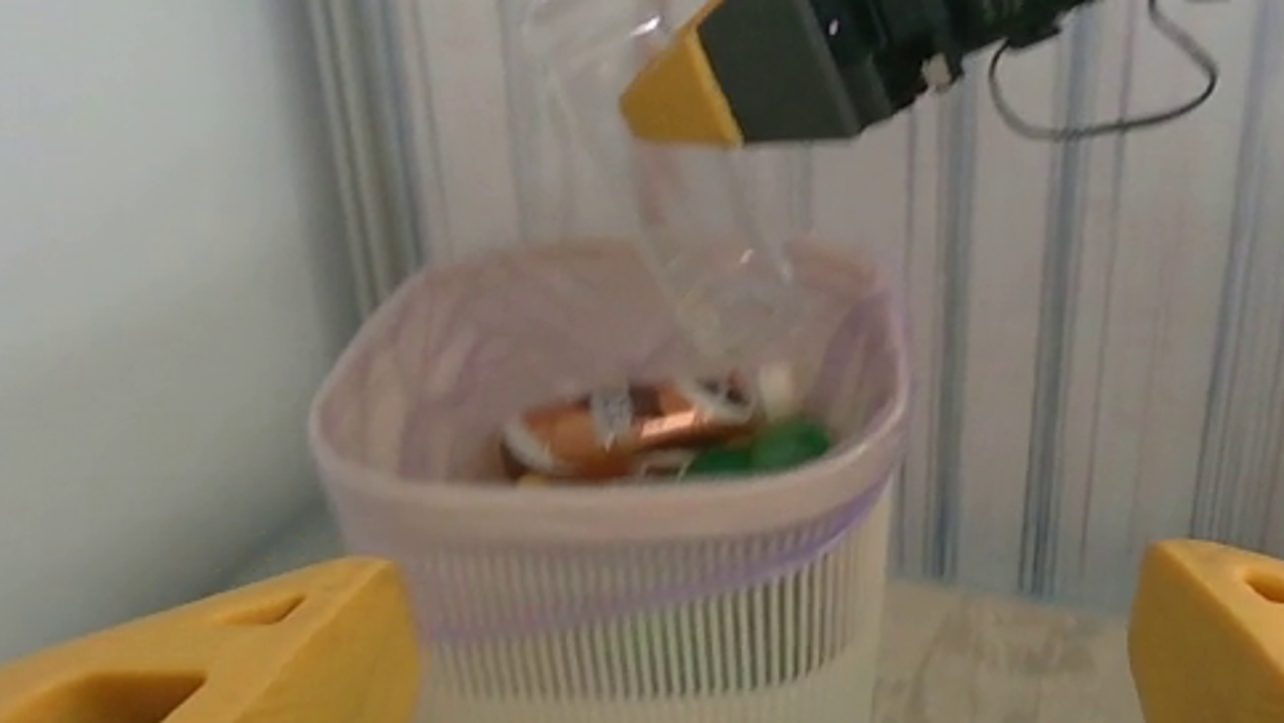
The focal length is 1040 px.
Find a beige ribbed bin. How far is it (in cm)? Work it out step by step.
Location: (649, 657)
Edge pixels: (360, 551), (883, 551)
Apparent size = 883 - 360 = 523 px
Real size ≈ 20.2 cm
Depth = focal length · real size / apparent size = 1040 · 20.2 / 523 = 40.2 cm
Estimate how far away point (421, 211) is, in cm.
86.7
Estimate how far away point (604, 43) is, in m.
0.322
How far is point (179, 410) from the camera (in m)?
0.777
